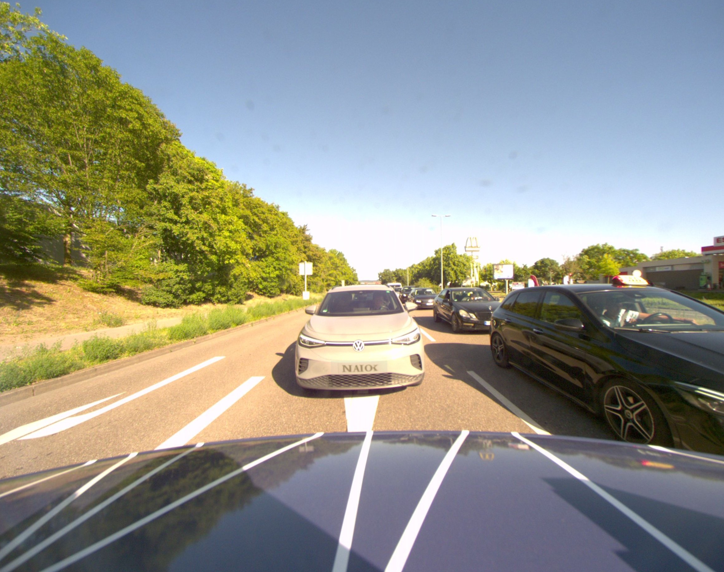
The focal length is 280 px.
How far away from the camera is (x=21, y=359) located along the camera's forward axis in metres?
5.99

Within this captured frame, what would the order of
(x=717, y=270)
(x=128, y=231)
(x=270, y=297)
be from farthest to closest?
(x=717, y=270) > (x=270, y=297) > (x=128, y=231)

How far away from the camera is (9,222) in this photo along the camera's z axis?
1115 cm

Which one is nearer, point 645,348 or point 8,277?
point 645,348

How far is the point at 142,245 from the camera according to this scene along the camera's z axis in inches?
667

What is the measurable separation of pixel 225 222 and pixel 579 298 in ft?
58.1

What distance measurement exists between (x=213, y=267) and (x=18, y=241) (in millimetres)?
7697

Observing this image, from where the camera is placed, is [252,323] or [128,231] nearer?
[252,323]

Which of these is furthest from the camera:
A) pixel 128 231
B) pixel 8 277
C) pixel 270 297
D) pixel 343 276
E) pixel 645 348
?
pixel 343 276

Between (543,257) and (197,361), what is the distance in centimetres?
7304

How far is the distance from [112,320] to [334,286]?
65.8m

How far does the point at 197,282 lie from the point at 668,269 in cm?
5701

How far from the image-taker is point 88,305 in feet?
40.1

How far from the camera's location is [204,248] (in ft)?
48.6

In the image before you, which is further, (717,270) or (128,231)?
(717,270)

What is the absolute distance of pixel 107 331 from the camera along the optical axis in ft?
34.6

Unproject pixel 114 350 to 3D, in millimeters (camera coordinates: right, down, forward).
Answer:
(-5321, 1390, 6225)

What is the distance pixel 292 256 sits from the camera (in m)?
31.8

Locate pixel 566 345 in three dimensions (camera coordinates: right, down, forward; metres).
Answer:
(2.34, 0.68, 3.14)

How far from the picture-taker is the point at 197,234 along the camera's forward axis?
48.6 feet

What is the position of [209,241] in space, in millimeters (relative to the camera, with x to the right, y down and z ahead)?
(-7933, -2302, 15009)

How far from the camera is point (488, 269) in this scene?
253 feet

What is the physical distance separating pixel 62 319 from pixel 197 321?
426 centimetres
